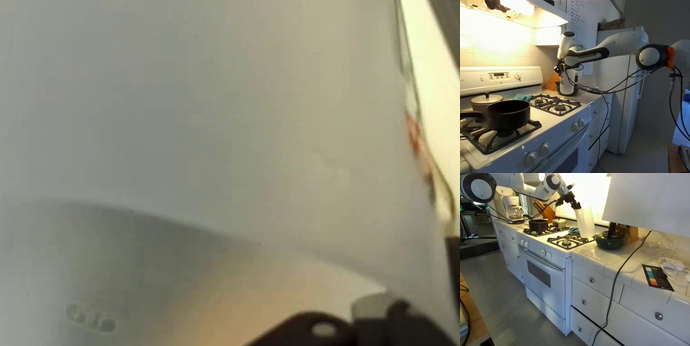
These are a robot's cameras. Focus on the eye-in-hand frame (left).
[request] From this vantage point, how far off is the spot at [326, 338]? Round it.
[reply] 11 centimetres
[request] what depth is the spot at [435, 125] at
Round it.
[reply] 45 centimetres
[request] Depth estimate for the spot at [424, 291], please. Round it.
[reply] 13 centimetres
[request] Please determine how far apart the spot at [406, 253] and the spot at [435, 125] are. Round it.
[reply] 34 centimetres
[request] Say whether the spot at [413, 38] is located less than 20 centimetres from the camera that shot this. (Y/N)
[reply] N
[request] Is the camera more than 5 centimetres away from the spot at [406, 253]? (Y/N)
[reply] Y
